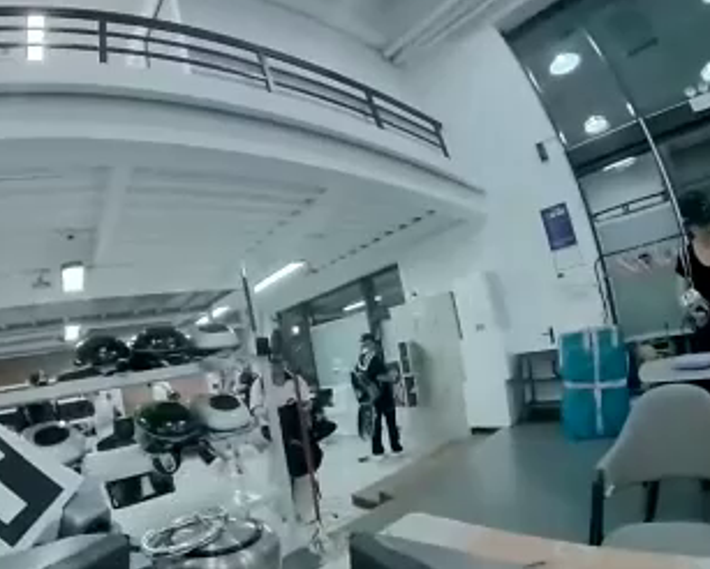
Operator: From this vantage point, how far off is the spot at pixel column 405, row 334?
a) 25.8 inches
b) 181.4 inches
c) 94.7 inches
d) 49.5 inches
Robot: b
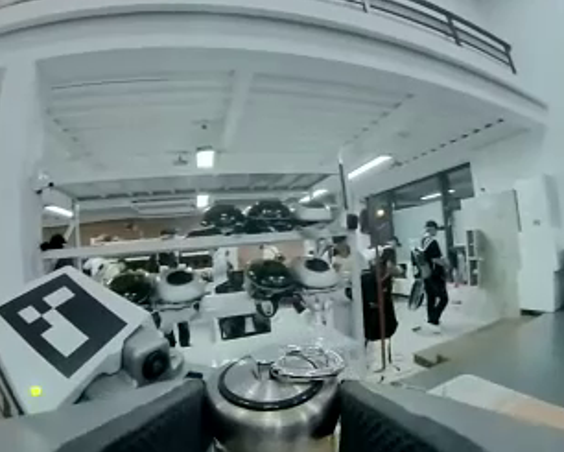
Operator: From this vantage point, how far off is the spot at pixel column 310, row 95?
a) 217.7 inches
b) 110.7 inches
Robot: b
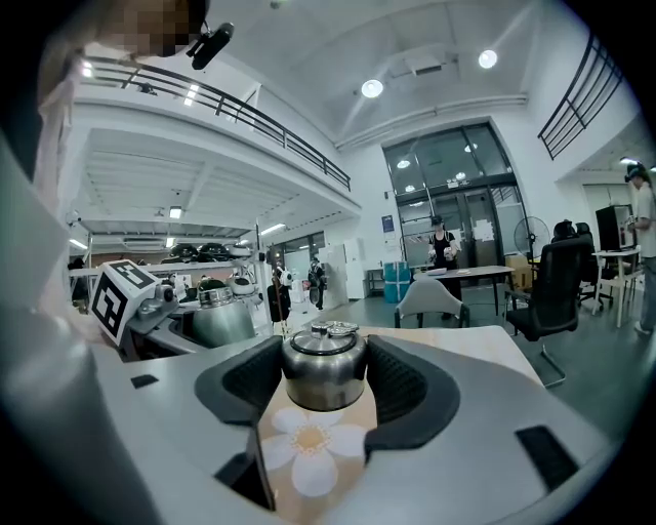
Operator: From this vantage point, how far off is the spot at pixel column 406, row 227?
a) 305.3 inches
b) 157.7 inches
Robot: b
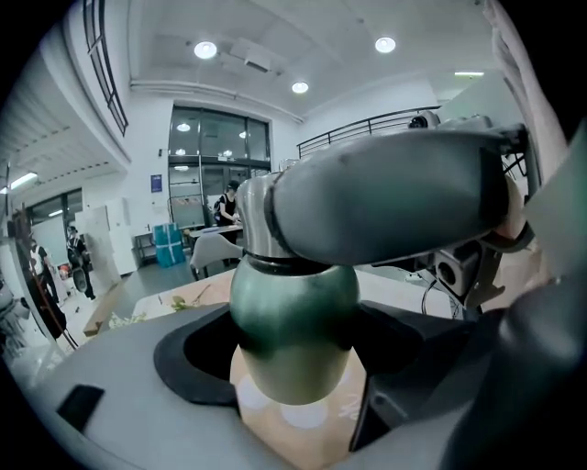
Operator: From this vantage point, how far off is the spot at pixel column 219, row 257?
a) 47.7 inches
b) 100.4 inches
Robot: a
